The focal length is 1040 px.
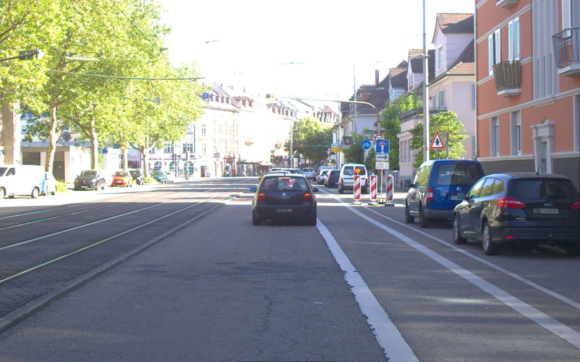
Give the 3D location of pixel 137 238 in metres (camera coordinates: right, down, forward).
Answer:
(-2.95, 1.20, 20.33)

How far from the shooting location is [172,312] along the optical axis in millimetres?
10941

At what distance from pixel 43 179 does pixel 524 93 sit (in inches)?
1291

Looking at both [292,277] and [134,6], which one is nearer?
[292,277]

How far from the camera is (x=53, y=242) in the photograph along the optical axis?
19585 mm

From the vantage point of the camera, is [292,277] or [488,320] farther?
[292,277]

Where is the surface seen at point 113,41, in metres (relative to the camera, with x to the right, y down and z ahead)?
(-11.12, -8.59, 65.95)

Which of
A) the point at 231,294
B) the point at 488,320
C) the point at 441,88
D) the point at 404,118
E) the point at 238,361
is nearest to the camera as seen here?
the point at 238,361

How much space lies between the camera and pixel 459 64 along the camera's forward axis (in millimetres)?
65532

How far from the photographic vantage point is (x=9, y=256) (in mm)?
16627

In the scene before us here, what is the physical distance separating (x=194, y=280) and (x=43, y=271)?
2027 mm

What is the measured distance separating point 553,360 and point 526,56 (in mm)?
28345

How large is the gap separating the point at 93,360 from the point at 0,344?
123cm

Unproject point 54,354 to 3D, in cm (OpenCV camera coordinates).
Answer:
(-191, 144, 850)

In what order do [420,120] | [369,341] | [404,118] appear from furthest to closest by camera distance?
[404,118], [420,120], [369,341]

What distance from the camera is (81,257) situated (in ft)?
53.6

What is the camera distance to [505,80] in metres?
35.9

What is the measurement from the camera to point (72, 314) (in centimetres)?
1066

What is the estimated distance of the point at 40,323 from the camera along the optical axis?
33.0 ft

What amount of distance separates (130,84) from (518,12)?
1365 inches

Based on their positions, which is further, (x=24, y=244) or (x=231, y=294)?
(x=24, y=244)

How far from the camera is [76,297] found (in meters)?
12.0

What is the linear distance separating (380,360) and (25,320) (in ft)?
11.9
